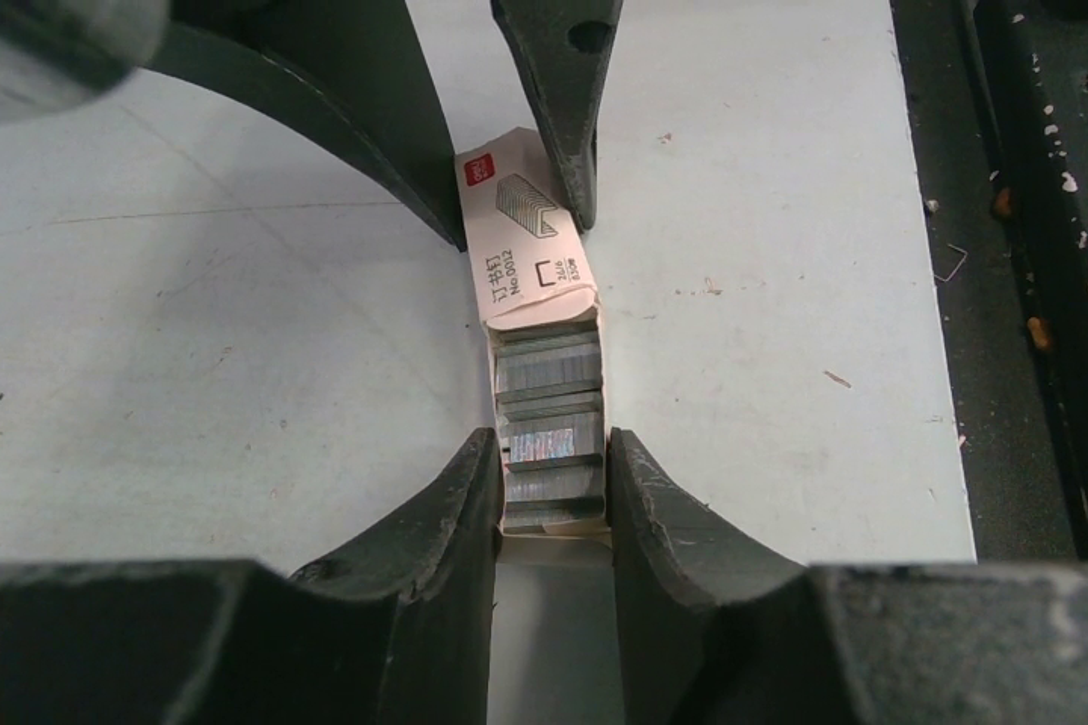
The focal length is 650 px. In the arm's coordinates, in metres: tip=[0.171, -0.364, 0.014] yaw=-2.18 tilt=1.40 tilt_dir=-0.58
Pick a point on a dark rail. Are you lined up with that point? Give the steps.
Dark rail: pixel (1044, 302)
Going straight down, the gripper lands at: (557, 442)
Error right in the picture ≈ 0.129 m
Error up in the picture ≈ 0.041 m
Picture right, in the arm's axes = (cos(yaw), sin(yaw)) = (cos(-2.18), sin(-2.18)) = (-0.572, -0.820)
Picture up, in the arm's axes = (-sin(yaw), cos(yaw)) = (0.820, -0.572)
Move = error right × picture right + error up × picture up = 0.129 × (-0.572, -0.820) + 0.041 × (0.820, -0.572) = (-0.040, -0.129) m
Target = tip + move = (0.171, -0.364) + (-0.040, -0.129) = (0.131, -0.493) m
Distance to move = √((-0.040)² + (-0.129)²) = 0.135 m
Lined up (within 0.02 m)? 0.135 ≥ 0.02, so no
